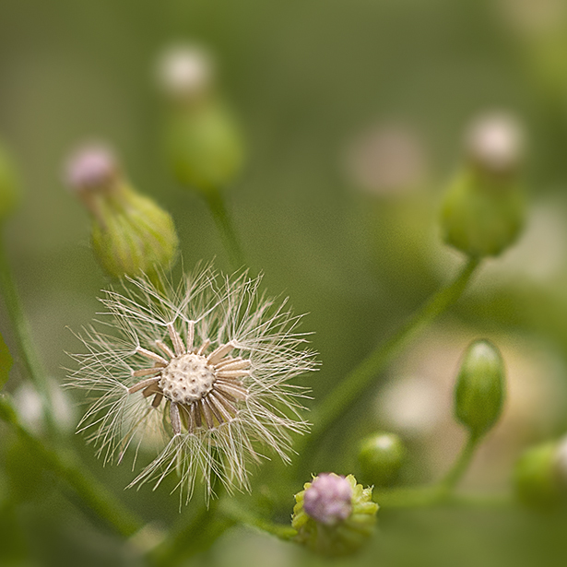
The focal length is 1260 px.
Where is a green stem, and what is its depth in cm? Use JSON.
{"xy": [383, 358], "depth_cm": 7.0}
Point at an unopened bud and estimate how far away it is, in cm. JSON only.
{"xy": [486, 191], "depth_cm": 7.2}
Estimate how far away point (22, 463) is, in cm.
6.8
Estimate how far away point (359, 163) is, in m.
0.106
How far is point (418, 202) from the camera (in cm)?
9.8
